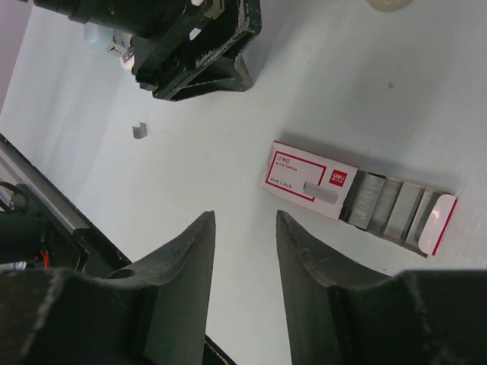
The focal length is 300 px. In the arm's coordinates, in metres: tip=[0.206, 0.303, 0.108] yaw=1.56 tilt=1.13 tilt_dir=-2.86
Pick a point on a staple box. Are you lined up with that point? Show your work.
Staple box: pixel (358, 199)
Going straight down, the gripper lands at: (305, 222)
Offset right in the picture ≈ 0.040 m
Offset up in the picture ≈ 0.013 m
Picture right, in the arm's axes = (cos(yaw), sin(yaw)) = (cos(1.56), sin(1.56)) = (0.011, 1.000)
Picture up, in the arm's axes = (-sin(yaw), cos(yaw)) = (-1.000, 0.011)
Move = offset right × picture right + offset up × picture up = 0.040 × (0.011, 1.000) + 0.013 × (-1.000, 0.011) = (-0.013, 0.040) m
New position = tip + move = (0.206, 0.303) + (-0.013, 0.040) = (0.193, 0.343) m
Distance to move = √((-0.013)² + 0.040²) = 0.042 m
Lined up (within 0.02 m)? 0.042 ≥ 0.02, so no
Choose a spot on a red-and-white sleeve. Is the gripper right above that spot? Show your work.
Red-and-white sleeve: pixel (300, 176)
Going straight down, the gripper lands at: (305, 222)
Offset right in the picture ≈ 0.003 m
Offset up in the picture ≈ 0.032 m
Picture right, in the arm's axes = (cos(yaw), sin(yaw)) = (cos(1.56), sin(1.56)) = (0.011, 1.000)
Picture up, in the arm's axes = (-sin(yaw), cos(yaw)) = (-1.000, 0.011)
Move = offset right × picture right + offset up × picture up = 0.003 × (0.011, 1.000) + 0.032 × (-1.000, 0.011) = (-0.032, 0.003) m
New position = tip + move = (0.206, 0.303) + (-0.032, 0.003) = (0.174, 0.306) m
Distance to move = √((-0.032)² + 0.003²) = 0.032 m
Lined up (within 0.02 m)? 0.032 ≥ 0.02, so no
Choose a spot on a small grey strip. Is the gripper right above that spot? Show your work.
Small grey strip: pixel (319, 192)
Going straight down, the gripper lands at: (305, 222)
Offset right in the picture ≈ 0.016 m
Offset up in the picture ≈ 0.020 m
Picture right, in the arm's axes = (cos(yaw), sin(yaw)) = (cos(1.56), sin(1.56)) = (0.011, 1.000)
Picture up, in the arm's axes = (-sin(yaw), cos(yaw)) = (-1.000, 0.011)
Move = offset right × picture right + offset up × picture up = 0.016 × (0.011, 1.000) + 0.020 × (-1.000, 0.011) = (-0.020, 0.016) m
New position = tip + move = (0.206, 0.303) + (-0.020, 0.016) = (0.186, 0.319) m
Distance to move = √((-0.020)² + 0.016²) = 0.026 m
Lined up (within 0.02 m)? 0.026 ≥ 0.02, so no
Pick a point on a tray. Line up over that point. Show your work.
Tray: pixel (396, 209)
Going straight down, the gripper lands at: (305, 222)
Offset right in the picture ≈ 0.062 m
Offset up in the picture ≈ 0.006 m
Picture right, in the arm's axes = (cos(yaw), sin(yaw)) = (cos(1.56), sin(1.56)) = (0.011, 1.000)
Picture up, in the arm's axes = (-sin(yaw), cos(yaw)) = (-1.000, 0.011)
Move = offset right × picture right + offset up × picture up = 0.062 × (0.011, 1.000) + 0.006 × (-1.000, 0.011) = (-0.005, 0.062) m
New position = tip + move = (0.206, 0.303) + (-0.005, 0.062) = (0.201, 0.365) m
Distance to move = √((-0.005)² + 0.062²) = 0.062 m
Lined up before the move (within 0.02 m)? 0.062 ≥ 0.02, so no
